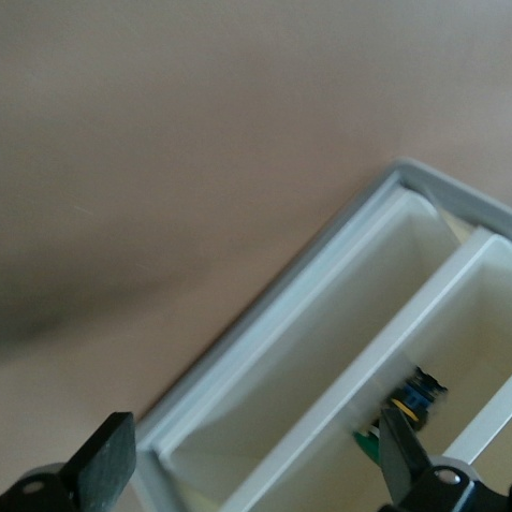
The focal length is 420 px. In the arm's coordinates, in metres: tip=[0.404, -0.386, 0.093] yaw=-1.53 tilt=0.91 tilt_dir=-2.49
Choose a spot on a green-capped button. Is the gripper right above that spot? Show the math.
Green-capped button: pixel (368, 442)
Where the gripper would land: (150, 272)
Gap right in the image ≈ 0.090 m
Gap up in the image ≈ -0.169 m
Image right, in the arm's axes = (cos(yaw), sin(yaw)) = (cos(-1.53), sin(-1.53)) = (0.041, -0.999)
Image up, in the arm's axes = (-sin(yaw), cos(yaw)) = (0.999, 0.041)
Move = gap right · image right + gap up · image up = 0.090 · (0.041, -0.999) + (-0.169) · (0.999, 0.041) = (-0.165, -0.097) m
Goal = tip + move = (0.404, -0.386) + (-0.165, -0.097) = (0.239, -0.483) m
Distance to move = √((-0.165)² + (-0.097)²) = 0.191 m
Lined up (within 0.02 m)? 0.191 ≥ 0.02, so no
